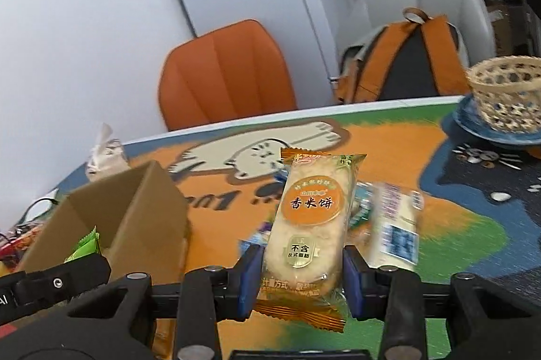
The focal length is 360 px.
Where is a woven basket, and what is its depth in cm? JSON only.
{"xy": [512, 90], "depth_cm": 30.7}
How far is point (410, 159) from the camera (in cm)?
40.6
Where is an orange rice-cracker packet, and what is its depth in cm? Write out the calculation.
Pixel: (307, 237)
Edges: (270, 232), (344, 242)
Size in pixels = sqrt((344 - 270)^2 + (242 - 232)^2) = 75 px
Physical size ≈ 3.1 cm
Depth = focal length * physical size / size in pixels = 360 * 3.1 / 75 = 14.9 cm
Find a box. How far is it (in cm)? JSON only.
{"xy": [136, 209], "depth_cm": 29.7}
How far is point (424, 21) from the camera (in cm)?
78.1
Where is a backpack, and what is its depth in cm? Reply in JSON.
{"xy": [407, 60], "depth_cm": 77.5}
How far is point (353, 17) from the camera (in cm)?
95.6
